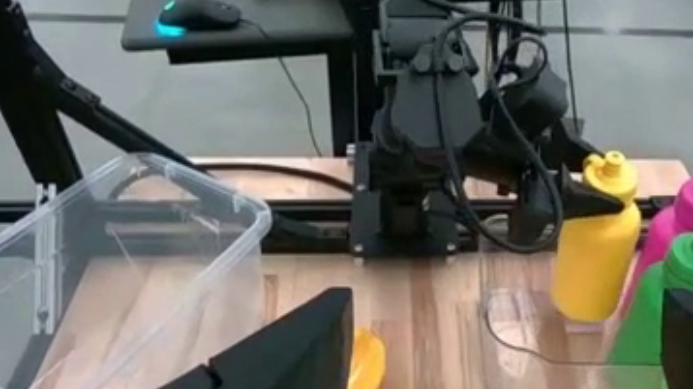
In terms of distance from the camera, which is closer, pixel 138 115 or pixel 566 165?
pixel 566 165

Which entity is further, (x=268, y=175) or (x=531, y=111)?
(x=268, y=175)

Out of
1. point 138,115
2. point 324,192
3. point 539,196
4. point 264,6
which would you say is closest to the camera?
point 539,196

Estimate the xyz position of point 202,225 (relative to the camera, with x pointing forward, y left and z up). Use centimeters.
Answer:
(67.4, 14.5, -3.2)

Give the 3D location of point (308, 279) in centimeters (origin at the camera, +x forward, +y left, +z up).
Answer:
(73.0, 4.0, -9.8)

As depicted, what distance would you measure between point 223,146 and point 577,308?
1958 mm

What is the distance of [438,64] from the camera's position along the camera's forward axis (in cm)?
45.0

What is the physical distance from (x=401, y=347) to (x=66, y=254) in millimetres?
348

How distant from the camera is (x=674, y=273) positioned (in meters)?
0.49

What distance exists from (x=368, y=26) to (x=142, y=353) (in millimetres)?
684

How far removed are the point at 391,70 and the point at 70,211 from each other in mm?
354

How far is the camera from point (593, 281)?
1.891 ft

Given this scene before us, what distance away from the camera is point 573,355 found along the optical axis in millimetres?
624

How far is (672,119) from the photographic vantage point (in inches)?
96.95

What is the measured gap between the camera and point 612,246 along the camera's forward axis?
21.52 inches

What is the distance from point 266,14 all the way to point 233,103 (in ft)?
5.17

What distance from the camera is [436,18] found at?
0.51m

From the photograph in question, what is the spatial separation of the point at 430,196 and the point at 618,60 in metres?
2.49

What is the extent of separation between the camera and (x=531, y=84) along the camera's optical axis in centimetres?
48.6

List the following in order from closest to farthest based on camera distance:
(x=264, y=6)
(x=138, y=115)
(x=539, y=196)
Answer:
(x=539, y=196), (x=264, y=6), (x=138, y=115)

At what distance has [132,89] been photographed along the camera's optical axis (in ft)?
8.98

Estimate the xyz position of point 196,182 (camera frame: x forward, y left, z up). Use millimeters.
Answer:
(643, 143, 11)
